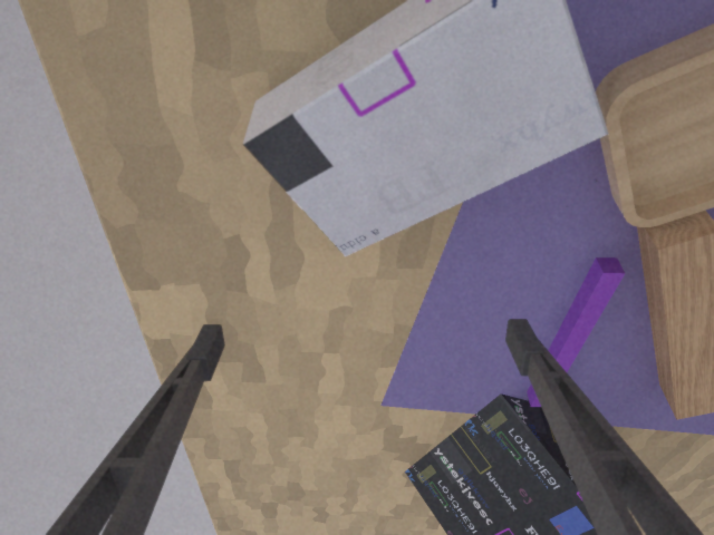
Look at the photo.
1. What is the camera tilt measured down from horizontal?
Approx. 45 deg
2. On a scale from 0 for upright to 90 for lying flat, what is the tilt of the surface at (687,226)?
Approx. 0 deg
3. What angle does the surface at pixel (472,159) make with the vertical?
Approx. 90 deg
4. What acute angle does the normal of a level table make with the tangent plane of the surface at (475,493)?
Approx. 38 deg
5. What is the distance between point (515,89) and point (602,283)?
Approx. 11.0 cm
